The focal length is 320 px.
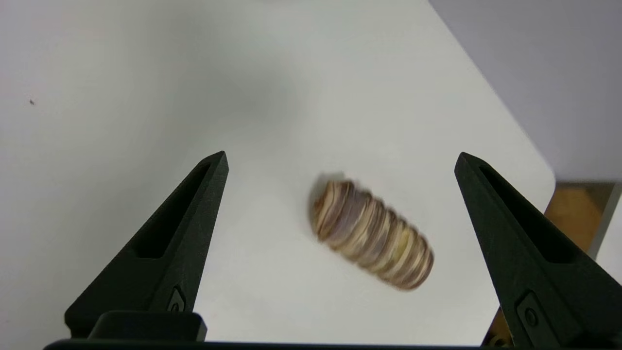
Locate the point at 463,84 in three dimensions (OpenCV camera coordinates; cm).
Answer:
(20.7, -12.8, 43.3)

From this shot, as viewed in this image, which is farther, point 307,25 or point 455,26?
point 455,26

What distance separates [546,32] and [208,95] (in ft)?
1.21

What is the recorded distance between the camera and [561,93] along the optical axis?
0.39 m

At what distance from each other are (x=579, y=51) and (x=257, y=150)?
14.32 inches

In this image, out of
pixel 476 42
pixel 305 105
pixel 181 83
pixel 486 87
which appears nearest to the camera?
pixel 181 83

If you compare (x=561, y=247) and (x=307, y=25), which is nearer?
(x=561, y=247)

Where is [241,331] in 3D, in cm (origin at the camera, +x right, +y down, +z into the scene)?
(-6.8, 14.5, 29.6)

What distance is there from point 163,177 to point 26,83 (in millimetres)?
118

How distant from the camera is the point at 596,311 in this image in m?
0.06

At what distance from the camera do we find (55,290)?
23.9cm

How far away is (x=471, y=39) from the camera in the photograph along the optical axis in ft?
1.34

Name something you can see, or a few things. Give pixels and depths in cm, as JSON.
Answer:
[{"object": "striped shell", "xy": [371, 235], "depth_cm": 31.2}]

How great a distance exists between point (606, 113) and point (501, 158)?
12.4 cm

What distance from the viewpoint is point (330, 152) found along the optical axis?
1.131 ft

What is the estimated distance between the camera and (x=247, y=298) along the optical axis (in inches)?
11.81

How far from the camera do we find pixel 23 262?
0.23 meters

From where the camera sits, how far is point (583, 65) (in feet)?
1.15
